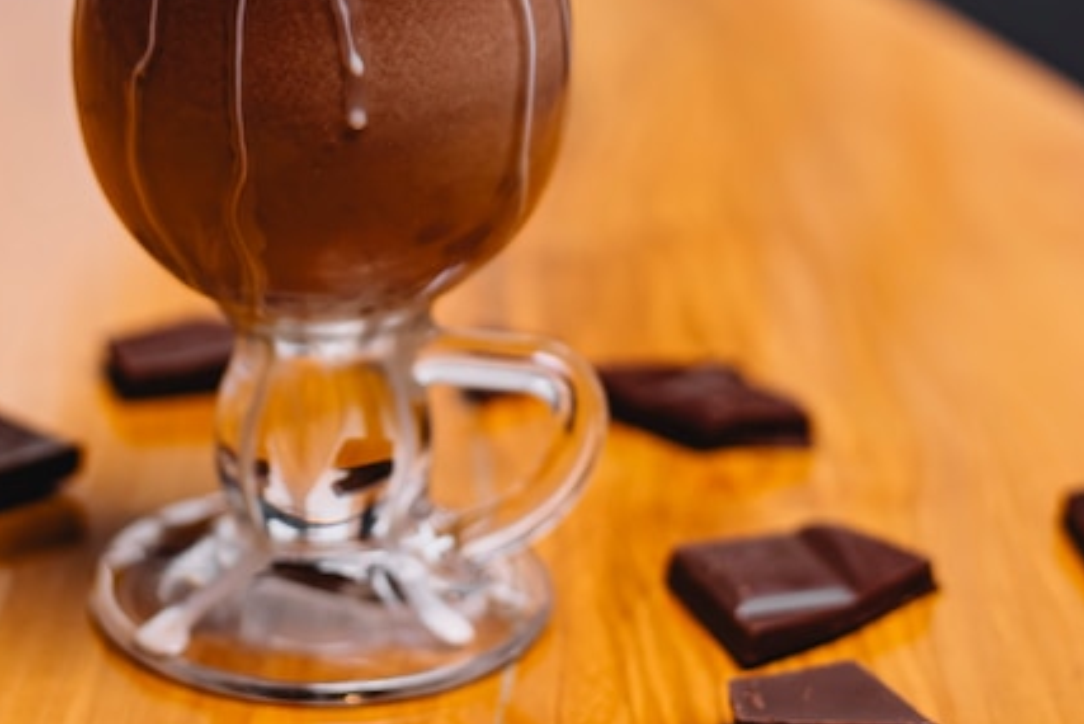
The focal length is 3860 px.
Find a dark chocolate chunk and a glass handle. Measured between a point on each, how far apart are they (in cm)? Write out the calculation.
Dark chocolate chunk: pixel (793, 588), depth ≈ 57.1 cm
Glass handle: pixel (554, 458), depth ≈ 57.9 cm
Difference across the image ≈ 4.0 cm
Depth difference = 57.9 − 57.1 = 0.8 cm
Total distance = √(difference across the image² + depth difference²) = √(4.0² + 0.8²) = 4.1 cm
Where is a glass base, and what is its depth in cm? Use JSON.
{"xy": [310, 613], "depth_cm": 56.6}
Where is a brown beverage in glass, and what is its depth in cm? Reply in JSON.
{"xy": [333, 72], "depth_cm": 53.2}
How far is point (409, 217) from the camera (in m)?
0.54
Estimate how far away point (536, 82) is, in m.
0.55
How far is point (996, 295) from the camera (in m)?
0.69
